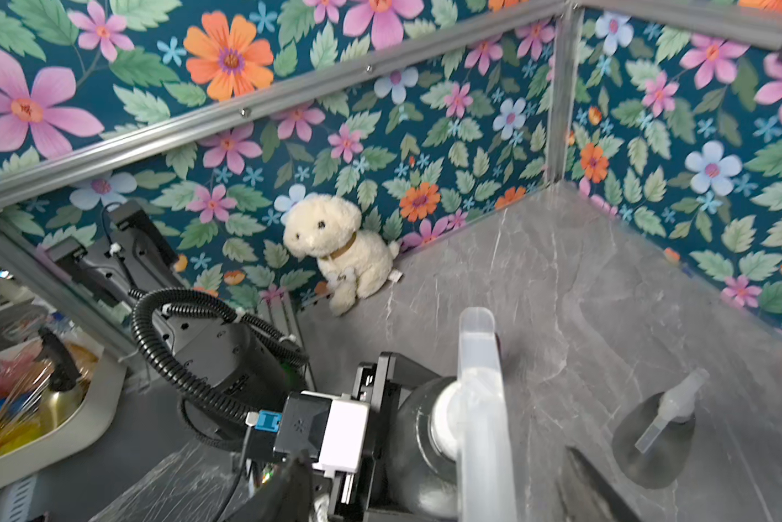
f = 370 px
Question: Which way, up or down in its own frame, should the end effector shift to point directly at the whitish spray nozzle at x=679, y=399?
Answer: down

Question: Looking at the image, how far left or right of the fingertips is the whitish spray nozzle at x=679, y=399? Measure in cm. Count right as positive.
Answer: +25.6

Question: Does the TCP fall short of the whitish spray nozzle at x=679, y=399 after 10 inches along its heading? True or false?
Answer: false

